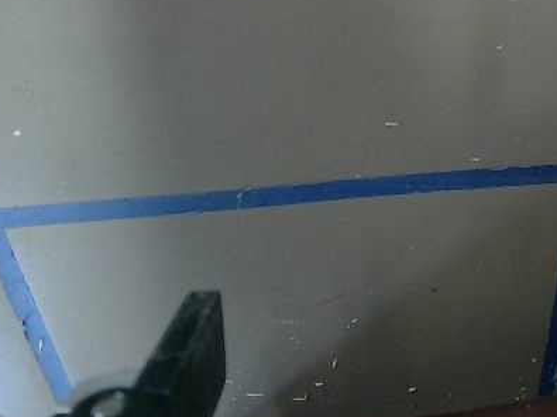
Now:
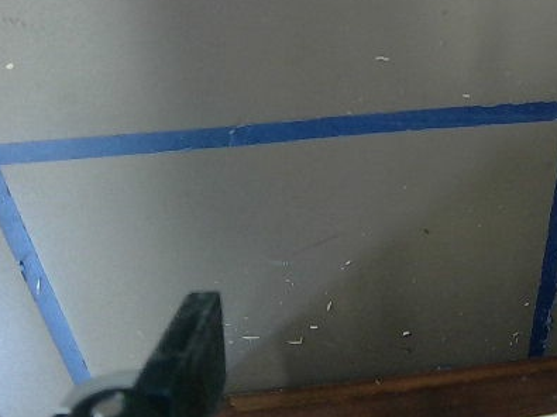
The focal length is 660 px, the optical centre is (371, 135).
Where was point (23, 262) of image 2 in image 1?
[25, 322]
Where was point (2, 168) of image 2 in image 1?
[6, 231]
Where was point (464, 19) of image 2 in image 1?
[474, 86]
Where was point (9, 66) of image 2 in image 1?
[16, 133]
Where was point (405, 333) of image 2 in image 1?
[411, 389]
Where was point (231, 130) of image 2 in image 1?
[239, 193]
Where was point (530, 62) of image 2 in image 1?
[540, 127]
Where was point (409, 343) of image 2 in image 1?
[415, 399]
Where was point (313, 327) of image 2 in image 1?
[318, 384]
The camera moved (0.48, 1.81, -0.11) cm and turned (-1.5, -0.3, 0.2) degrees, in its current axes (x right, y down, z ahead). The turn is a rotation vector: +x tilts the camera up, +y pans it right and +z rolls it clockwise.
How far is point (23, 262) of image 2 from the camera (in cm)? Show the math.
Same point in image 1: (25, 322)
Lens distortion: small
Without the rotation = (25, 322) rotated by (1.5, 0.3, -0.2) degrees = (32, 304)
Shift in y = 304 − 262 = 42 px
Pixels from centre = 304 − 135 = 169 px
Depth = (focal length × move down − pixels from centre × move ahead) ÷ shift = (660 × 1.81 − 169 × (-0.11)) ÷ 42 = (1194.6 − (-18.59)) ÷ 42 = 1213.19 ÷ 42 = 28.9 cm
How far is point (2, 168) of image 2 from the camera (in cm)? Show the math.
Same point in image 1: (6, 231)
Lens distortion: small
Without the rotation = (6, 231) rotated by (1.5, 0.3, -0.2) degrees = (12, 214)
Shift in y = 214 − 168 = 46 px
Pixels from centre = 214 − 135 = 79 px
Depth = (focal length × move down − pixels from centre × move ahead) ÷ shift = (660 × 1.81 − 79 × (-0.11)) ÷ 46 = (1194.6 − (-8.69)) ÷ 46 = 1203.29 ÷ 46 = 26.2 cm
